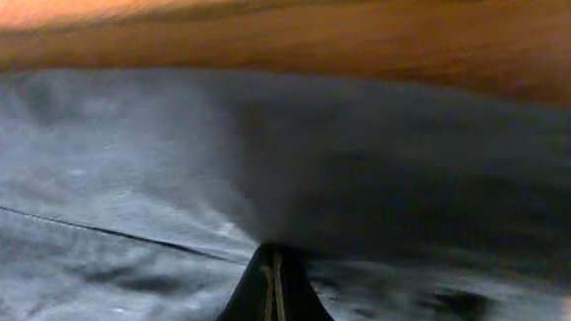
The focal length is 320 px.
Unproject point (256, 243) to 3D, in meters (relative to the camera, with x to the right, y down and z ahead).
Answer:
(-0.009, 0.024, 0.095)

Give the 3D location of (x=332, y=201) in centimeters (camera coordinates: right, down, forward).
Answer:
(1.1, 1.0, 8.0)

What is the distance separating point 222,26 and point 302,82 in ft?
0.070

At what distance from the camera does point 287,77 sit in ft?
0.222

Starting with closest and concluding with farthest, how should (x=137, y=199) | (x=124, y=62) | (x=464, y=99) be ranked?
(x=464, y=99), (x=124, y=62), (x=137, y=199)

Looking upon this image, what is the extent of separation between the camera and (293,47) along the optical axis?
6.5cm

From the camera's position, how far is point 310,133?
7.2 centimetres

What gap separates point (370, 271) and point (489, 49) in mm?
60

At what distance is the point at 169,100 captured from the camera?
0.265 feet

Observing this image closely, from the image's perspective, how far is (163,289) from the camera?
117 mm

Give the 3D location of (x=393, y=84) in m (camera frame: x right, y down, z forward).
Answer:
(0.021, -0.015, 0.062)

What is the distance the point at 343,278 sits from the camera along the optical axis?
92 millimetres

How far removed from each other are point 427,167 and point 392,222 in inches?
0.67

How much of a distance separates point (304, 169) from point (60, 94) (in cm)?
7.8

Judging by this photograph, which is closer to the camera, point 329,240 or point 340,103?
point 340,103

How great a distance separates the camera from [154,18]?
74mm

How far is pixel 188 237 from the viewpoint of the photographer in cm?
10.2

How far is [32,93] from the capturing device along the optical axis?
0.323 ft

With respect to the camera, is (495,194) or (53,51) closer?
(495,194)

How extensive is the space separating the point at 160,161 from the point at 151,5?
0.042 meters

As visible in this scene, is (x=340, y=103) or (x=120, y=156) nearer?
(x=340, y=103)

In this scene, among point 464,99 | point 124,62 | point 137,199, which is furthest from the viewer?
point 137,199

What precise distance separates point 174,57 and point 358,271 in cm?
7.3
